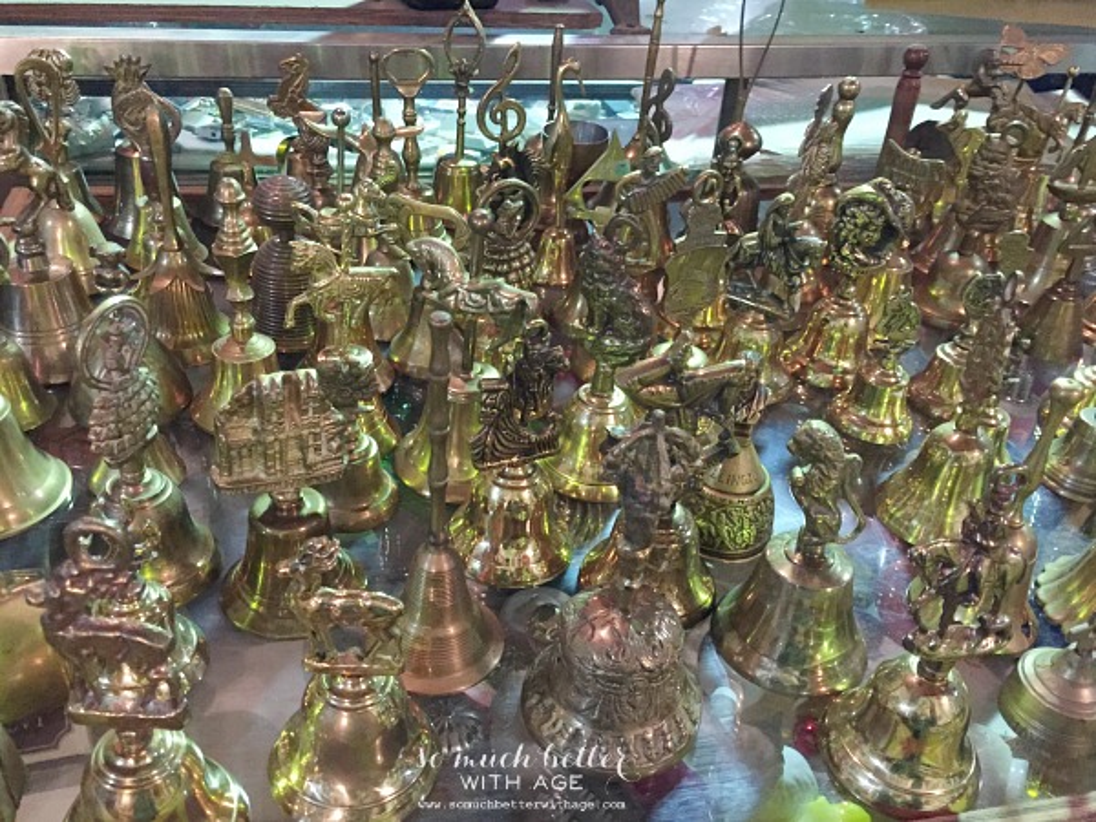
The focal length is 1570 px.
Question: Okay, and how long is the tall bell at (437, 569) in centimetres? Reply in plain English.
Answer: Judging from the image, the tall bell at (437, 569) is about 13 cm long.

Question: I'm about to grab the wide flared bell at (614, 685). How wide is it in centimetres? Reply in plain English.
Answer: From the image, the width of the wide flared bell at (614, 685) is estimated at 6 cm.

